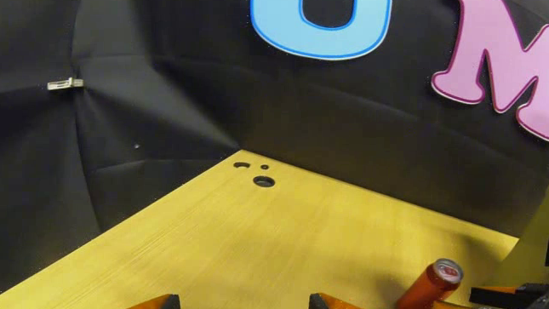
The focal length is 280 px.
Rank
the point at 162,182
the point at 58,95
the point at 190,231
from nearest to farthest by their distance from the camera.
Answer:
the point at 190,231
the point at 58,95
the point at 162,182

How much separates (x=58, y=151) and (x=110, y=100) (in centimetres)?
21.8

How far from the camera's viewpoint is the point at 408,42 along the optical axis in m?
0.461

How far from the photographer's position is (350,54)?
0.518 meters

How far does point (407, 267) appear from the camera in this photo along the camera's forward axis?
428 mm

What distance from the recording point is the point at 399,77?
506 mm

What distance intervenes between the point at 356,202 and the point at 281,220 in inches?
8.52

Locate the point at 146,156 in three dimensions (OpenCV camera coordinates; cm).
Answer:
(-38.6, 0.0, 76.5)

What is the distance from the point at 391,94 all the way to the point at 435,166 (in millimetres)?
215

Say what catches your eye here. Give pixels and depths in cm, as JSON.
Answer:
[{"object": "pop can", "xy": [427, 289], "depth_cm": 28.6}]

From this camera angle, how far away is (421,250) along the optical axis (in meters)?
0.481

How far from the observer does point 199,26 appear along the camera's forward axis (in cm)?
59.9

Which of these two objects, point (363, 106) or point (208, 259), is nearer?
point (208, 259)

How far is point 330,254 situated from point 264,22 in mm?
551

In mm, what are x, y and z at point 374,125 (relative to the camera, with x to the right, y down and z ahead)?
(223, -77, 581)

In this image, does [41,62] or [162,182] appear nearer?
[41,62]

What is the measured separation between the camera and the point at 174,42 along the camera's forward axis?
25.46 inches

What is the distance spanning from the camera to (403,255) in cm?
46.0
